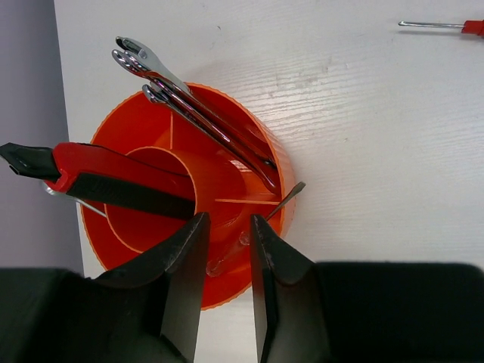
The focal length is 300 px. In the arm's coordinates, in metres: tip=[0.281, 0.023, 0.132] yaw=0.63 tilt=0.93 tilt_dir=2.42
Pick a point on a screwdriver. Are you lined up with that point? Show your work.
Screwdriver: at (473, 26)
Going straight down, the gripper lands at: (271, 207)
Offset right in the image: about 0.149 m
Offset up in the image: about 0.134 m
Image right, in the arm's axes = (cos(yaw), sin(yaw)) = (cos(0.63), sin(0.63)) = (0.808, 0.589)
Image up, in the arm's axes = (-sin(yaw), cos(yaw)) = (-0.589, 0.808)
Move = offset right * image right + offset up * image up = 0.149 * (0.808, 0.589) + 0.134 * (-0.589, 0.808) = (0.041, 0.196) m
New position = tip + move = (0.281, 0.023) + (0.041, 0.196) = (0.322, 0.219) m
Length of the move = sqrt(0.041^2 + 0.196^2) = 0.200 m
Lined up (within 0.02 m)? 0.200 >= 0.02, so no
